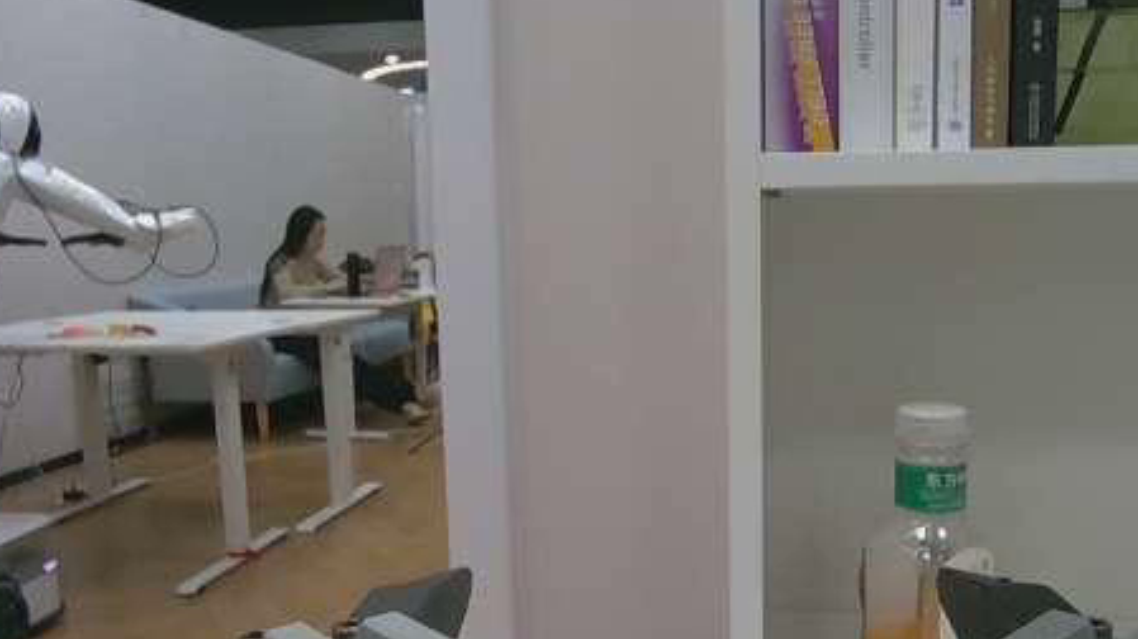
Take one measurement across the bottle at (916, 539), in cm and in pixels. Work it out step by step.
True span ~ 4.4 cm
Edge pixels: (881, 532), (961, 548)
Span in the image = sqrt((961 - 881)**2 + (548 - 532)**2) = 82 px
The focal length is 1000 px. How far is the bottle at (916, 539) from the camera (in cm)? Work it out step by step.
Distance = focal length * true span / span in the image = 1000 * 4.4 / 82 = 53.7 cm
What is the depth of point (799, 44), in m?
0.56
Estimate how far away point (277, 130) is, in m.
6.12
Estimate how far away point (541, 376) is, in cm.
81.1
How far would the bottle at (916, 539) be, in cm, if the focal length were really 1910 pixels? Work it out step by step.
Distance = focal length * true span / span in the image = 1910 * 4.4 / 82 = 102.5 cm
